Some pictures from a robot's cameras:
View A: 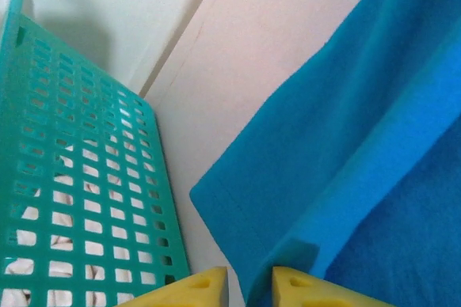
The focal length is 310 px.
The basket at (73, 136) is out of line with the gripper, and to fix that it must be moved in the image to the right.
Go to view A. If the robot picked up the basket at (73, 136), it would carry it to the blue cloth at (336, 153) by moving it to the right in the frame.
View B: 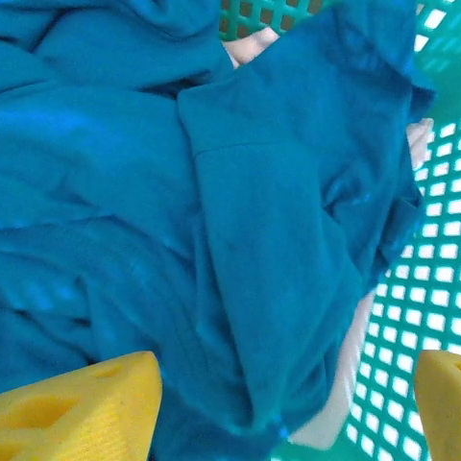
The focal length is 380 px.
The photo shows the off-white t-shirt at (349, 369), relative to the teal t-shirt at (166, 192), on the right.
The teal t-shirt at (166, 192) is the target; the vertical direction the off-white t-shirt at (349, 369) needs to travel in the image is up.
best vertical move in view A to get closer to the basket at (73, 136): up
